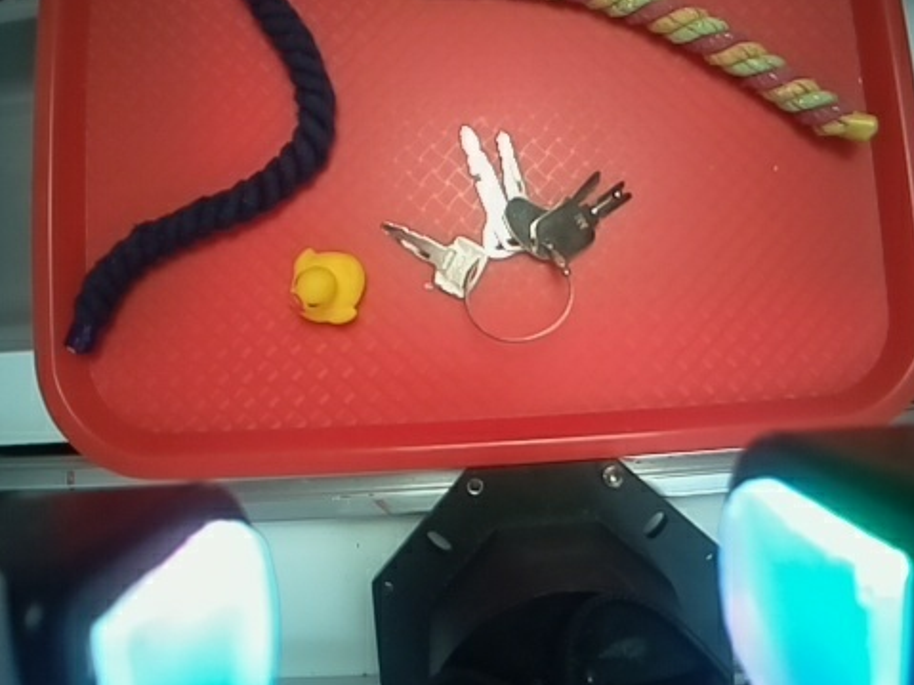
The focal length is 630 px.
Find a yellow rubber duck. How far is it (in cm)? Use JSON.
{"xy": [329, 279], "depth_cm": 26.0}
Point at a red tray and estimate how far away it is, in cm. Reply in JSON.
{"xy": [756, 294], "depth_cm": 28.2}
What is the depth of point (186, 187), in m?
0.279
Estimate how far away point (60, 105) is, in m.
0.271
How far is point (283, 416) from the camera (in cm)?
27.2
